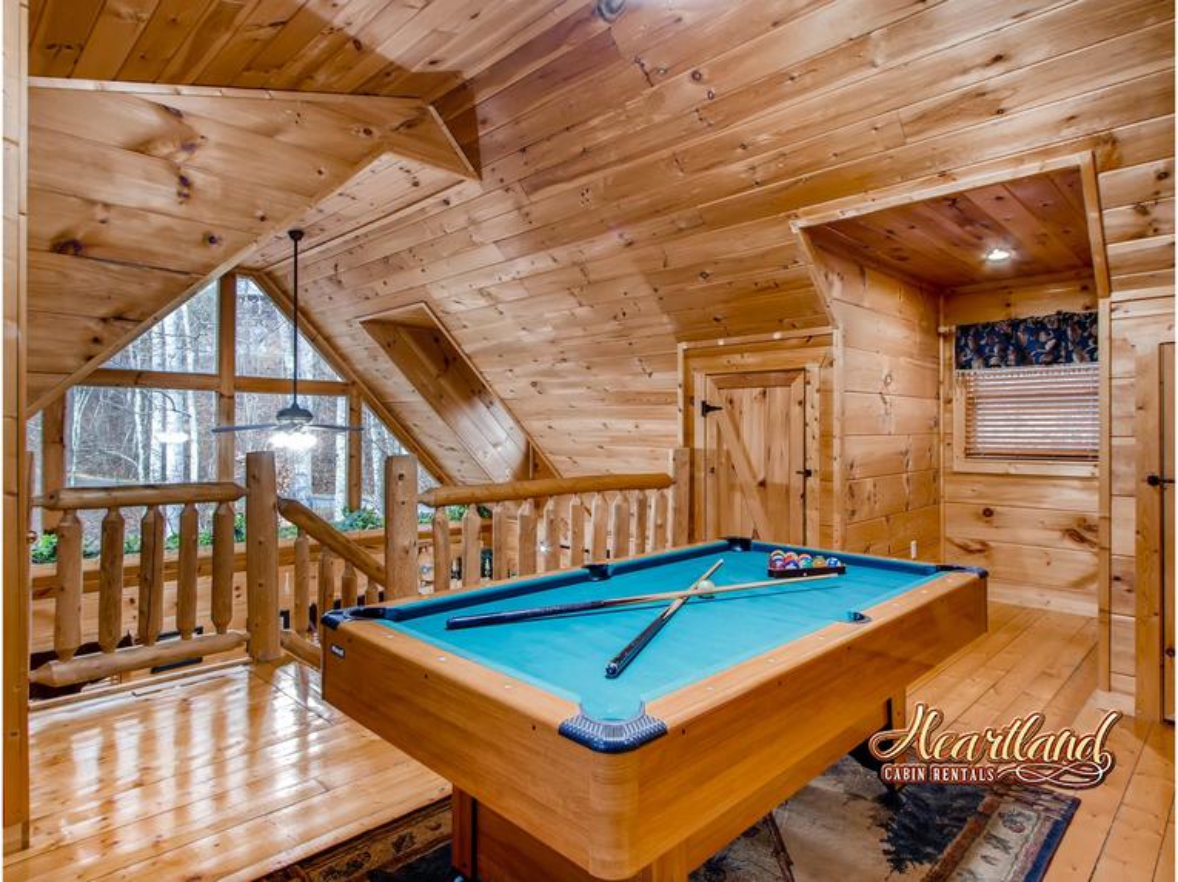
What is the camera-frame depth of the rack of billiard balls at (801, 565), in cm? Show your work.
Opposite edges: (766, 563), (845, 564)
Real size across the view ≈ 27.0 cm
Size in pixels = √((845 − 766)² + (564 − 563)²) = 79 px
Focal length ≈ 700 px
Depth = focal length × real size / size in pixels = 700 × 27.0 / 79 = 239.2 cm
